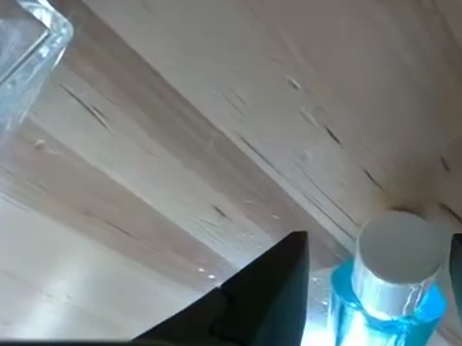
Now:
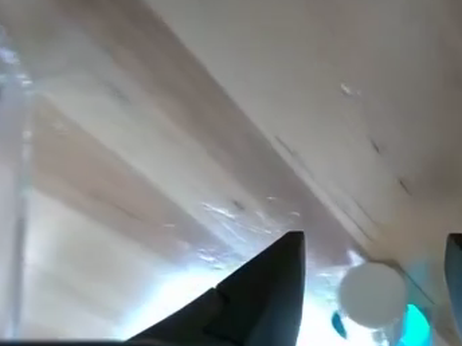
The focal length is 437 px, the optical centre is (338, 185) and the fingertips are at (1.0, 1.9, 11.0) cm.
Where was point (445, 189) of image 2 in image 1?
[413, 179]
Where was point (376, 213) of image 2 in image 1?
[351, 209]
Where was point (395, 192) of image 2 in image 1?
[365, 185]
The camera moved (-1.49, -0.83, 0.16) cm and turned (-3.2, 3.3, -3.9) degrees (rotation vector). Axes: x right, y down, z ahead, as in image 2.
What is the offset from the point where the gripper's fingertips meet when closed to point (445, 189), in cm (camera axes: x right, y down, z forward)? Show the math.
In image 1: (413, 179)
Lens distortion: small
With the camera's turn undone = (413, 179) rotated by (3.2, -3.3, 3.9) degrees = (389, 159)
Shift in x = 389 - 445 = -56 px
Pixels from centre = 389 - 338 = 51 px
Depth = (focal length × move right - pixels from centre × move ahead) / shift = (437 × (-1.49) - 51 × 0.16) / (-56) = (-651.13 - 8.16) / (-56) = -659.29 / (-56) = 11.8 cm
Right of the camera = (x - centre x) × depth / focal length = (445 - 338) × 11.8 / 437 = 2.9 cm
Down from the camera = (y - centre y) × depth / focal length = (189 - 185) × 11.8 / 437 = 0.1 cm
Offset = (right, down, depth) - fingertips = (2.9, 0.1, 11.8) - (1.0, 1.9, 11.0) = (1.9, -1.8, 0.8) cm
Between the fingers? maybe
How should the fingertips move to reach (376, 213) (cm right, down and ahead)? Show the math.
In image 1: (351, 209)
Lens distortion: small
With the camera's turn undone = (351, 209) rotated by (3.2, -3.3, 3.9) degrees = (325, 185)
Shift in x = 325 - 376 = -51 px
Pixels from centre = 325 - 338 = -13 px
Depth = (focal length × move right - pixels from centre × move ahead) / shift = (437 × (-1.49) - (-13) × 0.16) / (-51) = (-651.13 - (-2.08)) / (-51) = -649.05 / (-51) = 12.7 cm
Right of the camera = (x - centre x) × depth / focal length = (376 - 338) × 12.7 / 437 = 1.1 cm
Down from the camera = (y - centre y) × depth / focal length = (213 - 185) × 12.7 / 437 = 0.8 cm
Offset = (right, down, depth) - fingertips = (1.1, 0.8, 12.7) - (1.0, 1.9, 11.0) = (0.1, -1.1, 1.7) cm
Between the fingers? no
